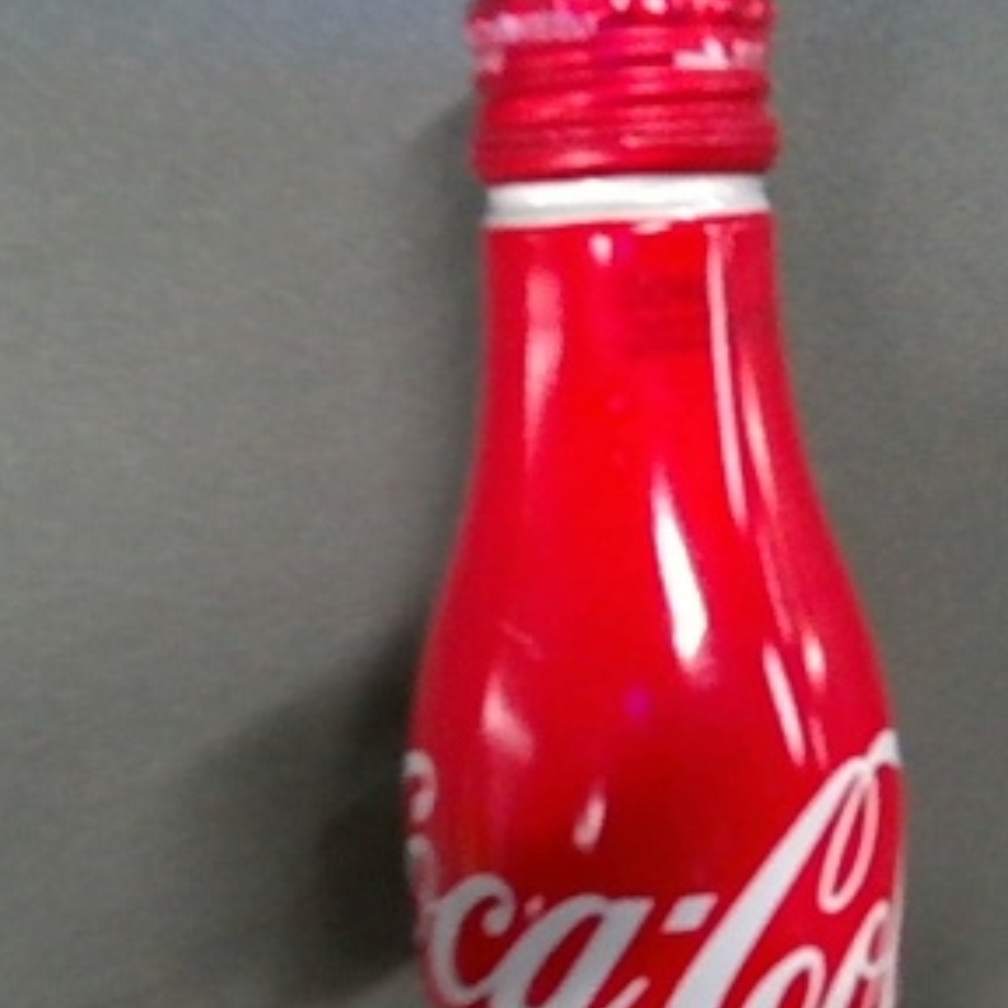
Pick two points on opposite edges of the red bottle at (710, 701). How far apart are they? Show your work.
Physical span ≈ 4.6 cm
Edge pixels: (414, 701), (887, 701)
Span in the image = 887 − 414 = 473 px
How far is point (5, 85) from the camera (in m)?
0.132
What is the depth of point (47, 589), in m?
0.145
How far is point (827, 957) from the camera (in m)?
0.126
